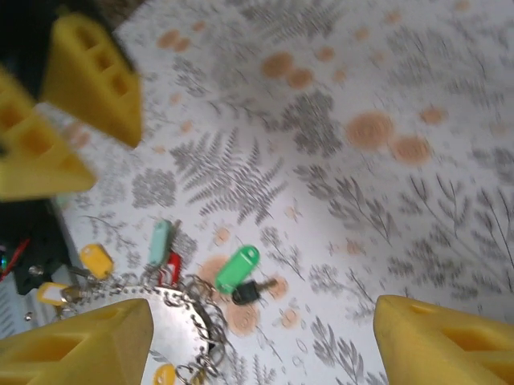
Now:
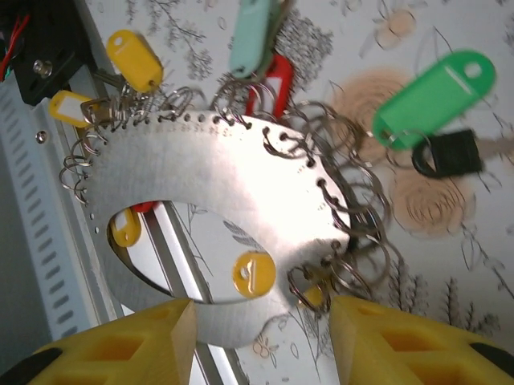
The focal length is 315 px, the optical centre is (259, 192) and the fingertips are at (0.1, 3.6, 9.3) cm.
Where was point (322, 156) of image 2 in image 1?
[194, 302]
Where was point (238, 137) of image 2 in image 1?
[153, 298]
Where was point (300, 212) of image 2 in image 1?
[184, 334]
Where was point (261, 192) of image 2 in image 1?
[165, 327]
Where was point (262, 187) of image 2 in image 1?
[165, 324]
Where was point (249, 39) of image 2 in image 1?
[157, 246]
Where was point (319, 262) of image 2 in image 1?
[195, 360]
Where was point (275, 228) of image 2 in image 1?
[173, 346]
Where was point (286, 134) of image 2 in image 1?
[175, 293]
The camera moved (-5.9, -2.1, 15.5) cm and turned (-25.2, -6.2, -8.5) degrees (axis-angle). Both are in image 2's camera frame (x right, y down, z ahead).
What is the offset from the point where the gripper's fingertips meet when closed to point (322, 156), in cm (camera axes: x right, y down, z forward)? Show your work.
In image 1: (194, 302)
Lens distortion: small
Corrected for the turn = (194, 302) rotated by (25.2, 6.2, 8.5) degrees = (227, 151)
Parallax in x = 227 - 322 = -95 px
Pixels from centre = 227 - 259 = -32 px
Depth = (focal length * move right - pixels from centre * move ahead) / parallax = (315 * (-5.9) - (-32) * 15.5) / (-95) = (-1858.5 - (-496)) / (-95) = -1362.5 / (-95) = 14.3 cm
Right of the camera = (x - centre x) * depth / focal length = (322 - 259) * 14.3 / 315 = 2.9 cm
Down from the camera = (y - centre y) * depth / focal length = (156 - 192) * 14.3 / 315 = -1.6 cm
Offset = (right, down, depth) - fingertips = (2.9, -1.6, 14.3) - (0.1, 3.6, 9.3) = (2.8, -5.2, 5.0) cm
Would closing now pinch that exact spot? no
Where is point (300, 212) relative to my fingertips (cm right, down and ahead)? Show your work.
In image 1: (184, 334)
Lens distortion: small
Corrected for the turn = (184, 334) rotated by (25.2, 6.2, 8.5) degrees = (216, 177)
Parallax in x = 216 - 300 = -84 px
Pixels from centre = 216 - 259 = -43 px
Depth = (focal length * move right - pixels from centre * move ahead) / parallax = (315 * (-5.9) - (-43) * 15.5) / (-84) = (-1858.5 - (-666.5)) / (-84) = -1192 / (-84) = 14.2 cm
Right of the camera = (x - centre x) * depth / focal length = (300 - 259) * 14.2 / 315 = 1.8 cm
Down from the camera = (y - centre y) * depth / focal length = (212 - 192) * 14.2 / 315 = 0.9 cm
Offset = (right, down, depth) - fingertips = (1.8, 0.9, 14.2) - (0.1, 3.6, 9.3) = (1.7, -2.7, 4.9) cm
Would closing now pinch that exact spot? no
